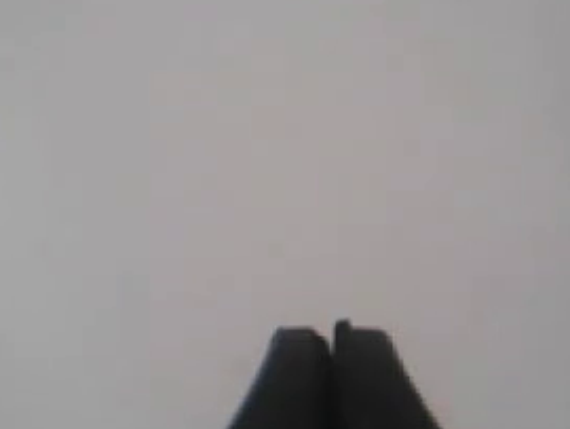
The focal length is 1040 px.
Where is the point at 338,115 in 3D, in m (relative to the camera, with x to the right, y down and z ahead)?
(0.024, -0.044, 0.460)

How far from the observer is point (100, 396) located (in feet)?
1.164

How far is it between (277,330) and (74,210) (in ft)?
0.396

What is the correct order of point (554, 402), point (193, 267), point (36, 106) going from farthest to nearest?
1. point (36, 106)
2. point (193, 267)
3. point (554, 402)

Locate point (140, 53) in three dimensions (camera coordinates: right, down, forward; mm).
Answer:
(-75, -83, 534)

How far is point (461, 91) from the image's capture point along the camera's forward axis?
1.506ft

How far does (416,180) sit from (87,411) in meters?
0.155

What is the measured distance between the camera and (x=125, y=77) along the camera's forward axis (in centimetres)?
51.7

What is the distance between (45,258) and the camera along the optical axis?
416 millimetres

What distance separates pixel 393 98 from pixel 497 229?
100 mm

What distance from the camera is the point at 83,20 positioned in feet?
1.888

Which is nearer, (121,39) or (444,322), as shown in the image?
(444,322)

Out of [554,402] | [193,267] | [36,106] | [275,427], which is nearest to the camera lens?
[275,427]

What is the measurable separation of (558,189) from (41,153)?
0.230 m

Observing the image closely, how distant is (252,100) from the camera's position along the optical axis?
1.577 ft

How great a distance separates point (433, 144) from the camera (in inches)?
17.02

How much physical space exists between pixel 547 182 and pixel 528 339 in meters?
0.082

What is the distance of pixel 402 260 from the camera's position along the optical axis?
0.381 metres

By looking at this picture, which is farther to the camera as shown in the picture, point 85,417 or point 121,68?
point 121,68

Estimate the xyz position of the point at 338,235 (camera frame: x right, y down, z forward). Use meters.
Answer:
(0.021, 0.008, 0.398)

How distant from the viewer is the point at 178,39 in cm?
54.0

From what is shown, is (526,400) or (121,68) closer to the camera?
(526,400)

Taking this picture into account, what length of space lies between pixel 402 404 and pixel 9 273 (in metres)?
0.337
